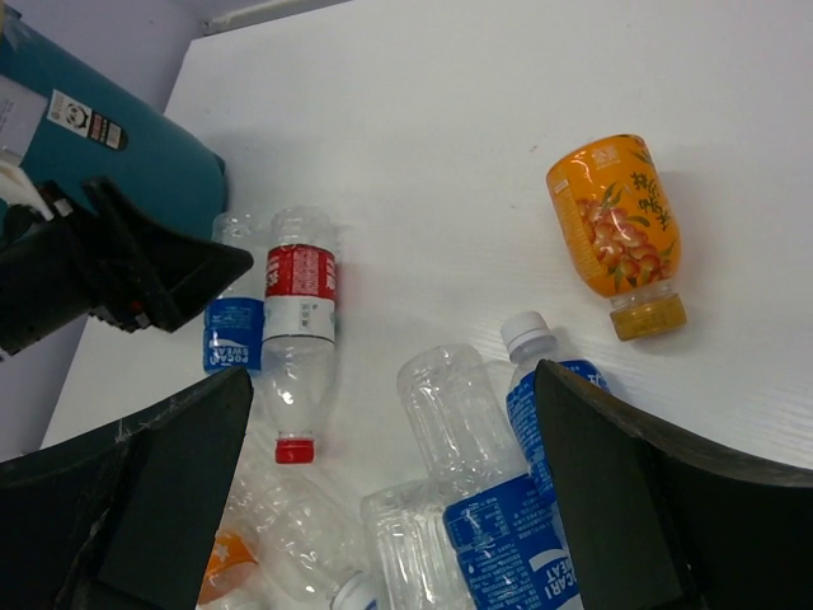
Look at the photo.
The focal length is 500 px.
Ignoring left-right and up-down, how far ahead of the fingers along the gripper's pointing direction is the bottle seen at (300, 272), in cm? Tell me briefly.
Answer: 21.9 cm from the fingertips.
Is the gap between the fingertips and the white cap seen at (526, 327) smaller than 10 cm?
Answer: No.
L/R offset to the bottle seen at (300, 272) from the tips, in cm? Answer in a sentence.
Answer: My estimate is 8.6 cm to the left.
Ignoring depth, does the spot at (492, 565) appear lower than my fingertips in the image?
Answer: Yes.
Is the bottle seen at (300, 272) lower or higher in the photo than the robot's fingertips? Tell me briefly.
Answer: The bottle seen at (300, 272) is higher in the photo.
